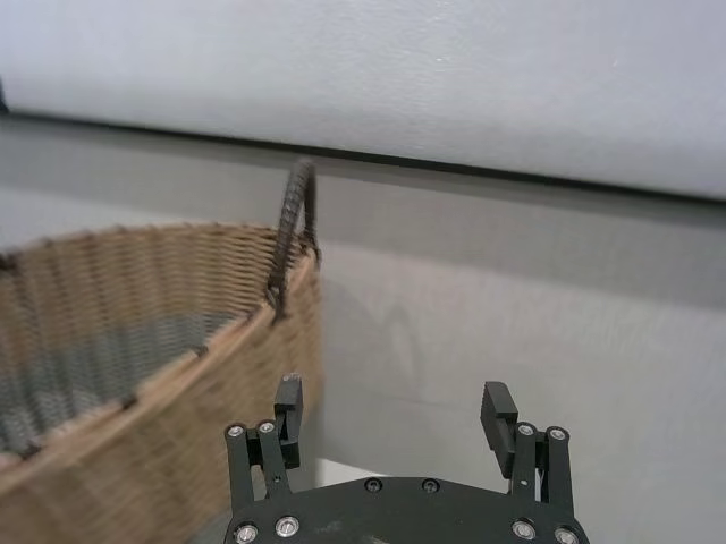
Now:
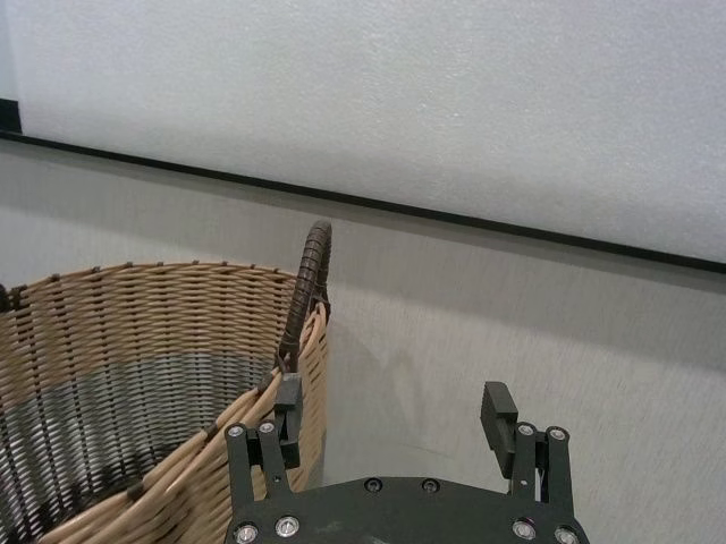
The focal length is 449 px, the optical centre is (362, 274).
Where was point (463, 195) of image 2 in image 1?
[450, 143]
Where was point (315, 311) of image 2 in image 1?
[304, 254]
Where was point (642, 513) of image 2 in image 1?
[639, 452]
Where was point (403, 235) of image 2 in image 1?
[392, 188]
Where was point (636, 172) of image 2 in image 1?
[623, 108]
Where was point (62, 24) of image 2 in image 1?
out of view
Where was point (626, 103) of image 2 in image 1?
[611, 36]
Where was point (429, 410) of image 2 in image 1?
[427, 363]
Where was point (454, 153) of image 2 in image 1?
[439, 100]
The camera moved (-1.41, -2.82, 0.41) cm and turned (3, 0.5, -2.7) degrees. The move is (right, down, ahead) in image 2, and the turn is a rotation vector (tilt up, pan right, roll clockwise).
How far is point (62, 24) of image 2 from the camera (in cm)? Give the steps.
Same point in image 1: out of view, so can't triangulate
Estimated depth ≈ 58.5 cm
